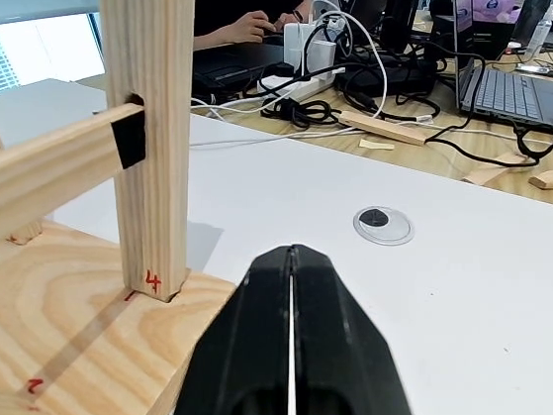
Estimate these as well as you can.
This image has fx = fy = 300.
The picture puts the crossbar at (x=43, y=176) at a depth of 0.116 metres.
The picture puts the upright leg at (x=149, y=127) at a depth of 0.155 metres.
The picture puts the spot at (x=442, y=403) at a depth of 0.162 metres.
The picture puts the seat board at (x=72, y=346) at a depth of 0.178 metres.
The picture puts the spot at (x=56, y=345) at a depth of 0.178 metres.
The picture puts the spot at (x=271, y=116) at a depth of 0.531 metres.
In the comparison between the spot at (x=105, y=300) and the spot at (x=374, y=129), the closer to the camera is the spot at (x=105, y=300).
